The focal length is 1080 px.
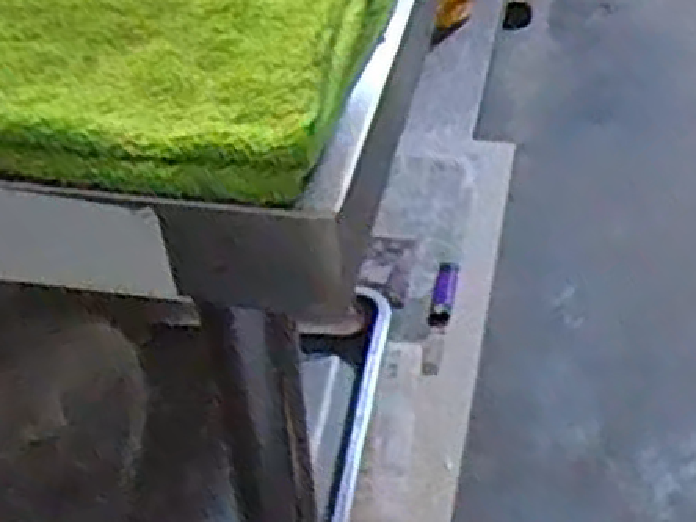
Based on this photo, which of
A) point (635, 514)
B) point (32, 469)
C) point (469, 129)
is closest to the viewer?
point (32, 469)

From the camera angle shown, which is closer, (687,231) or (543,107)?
(687,231)

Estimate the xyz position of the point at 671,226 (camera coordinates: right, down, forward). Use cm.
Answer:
(48.2, -5.2, 159.3)

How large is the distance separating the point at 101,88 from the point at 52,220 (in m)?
0.056

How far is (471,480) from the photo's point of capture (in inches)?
47.77

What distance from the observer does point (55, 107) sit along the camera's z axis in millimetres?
427

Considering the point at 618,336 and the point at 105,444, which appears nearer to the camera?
the point at 105,444

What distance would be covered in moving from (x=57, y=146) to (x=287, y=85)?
9.2 centimetres

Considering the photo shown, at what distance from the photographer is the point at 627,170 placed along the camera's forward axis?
1.674 meters

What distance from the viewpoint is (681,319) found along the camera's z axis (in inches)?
57.21

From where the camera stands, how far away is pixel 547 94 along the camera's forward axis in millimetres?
1772

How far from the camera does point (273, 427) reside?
3.248 feet

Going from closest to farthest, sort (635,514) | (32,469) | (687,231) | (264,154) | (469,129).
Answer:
(264,154), (32,469), (635,514), (469,129), (687,231)

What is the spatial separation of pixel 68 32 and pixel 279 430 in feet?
1.914

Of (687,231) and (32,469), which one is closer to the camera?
(32,469)

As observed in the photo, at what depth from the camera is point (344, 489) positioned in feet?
2.966

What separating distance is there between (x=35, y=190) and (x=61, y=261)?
49 mm

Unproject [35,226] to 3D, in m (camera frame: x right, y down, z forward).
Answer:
(-0.125, -0.014, 0.442)

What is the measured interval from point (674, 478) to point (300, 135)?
100.6 cm

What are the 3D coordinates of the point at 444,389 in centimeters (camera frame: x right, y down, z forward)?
(10.0, 13.3, 110.7)

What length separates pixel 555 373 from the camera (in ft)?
4.638

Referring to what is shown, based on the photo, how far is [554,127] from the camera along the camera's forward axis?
67.59 inches

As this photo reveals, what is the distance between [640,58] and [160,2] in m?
1.586
